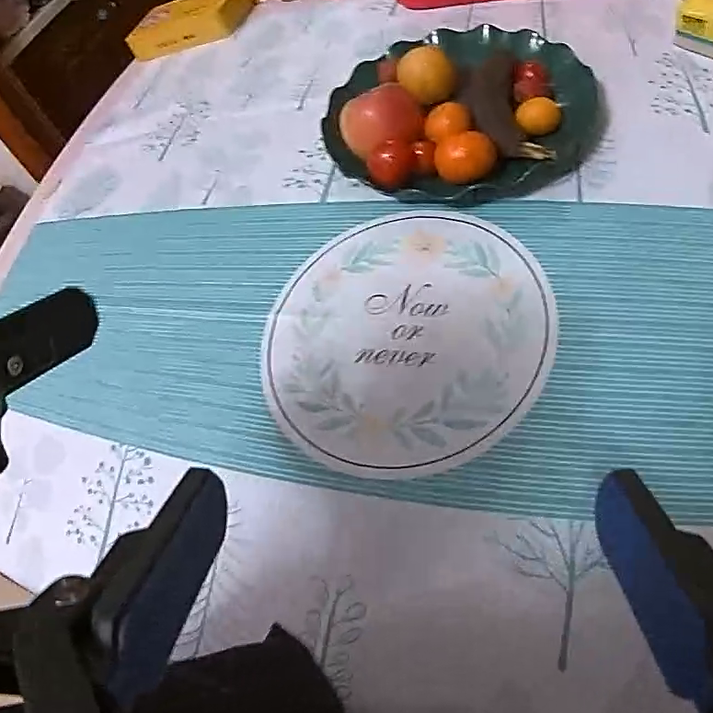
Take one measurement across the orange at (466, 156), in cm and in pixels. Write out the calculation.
Real span ≈ 4.6 cm
Endpoints: (435, 165), (496, 149)
Span in pixels = √((496 - 435)² + (165 - 149)²) = 63 px
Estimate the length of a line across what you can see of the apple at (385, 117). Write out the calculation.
Real span ≈ 6.6 cm
Endpoints: (341, 135), (419, 105)
Span in pixels = √((419 - 341)² + (135 - 105)²) = 84 px
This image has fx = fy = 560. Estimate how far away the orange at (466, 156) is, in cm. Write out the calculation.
Distance from the camera = focal length · real span / span in pixels = 560 · 4.6 / 63 = 40.9 cm
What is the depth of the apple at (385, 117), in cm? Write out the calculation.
Distance from the camera = focal length · real span / span in pixels = 560 · 6.6 / 84 = 44.0 cm
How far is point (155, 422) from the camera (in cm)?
38.2
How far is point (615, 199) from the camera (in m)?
0.393
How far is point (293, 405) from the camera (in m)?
0.364
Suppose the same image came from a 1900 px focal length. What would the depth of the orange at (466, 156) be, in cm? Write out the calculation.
Distance from the camera = focal length · real span / span in pixels = 1900 · 4.6 / 63 = 138.7 cm
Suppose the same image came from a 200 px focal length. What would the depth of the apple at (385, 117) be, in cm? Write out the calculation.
Distance from the camera = focal length · real span / span in pixels = 200 · 6.6 / 84 = 15.7 cm
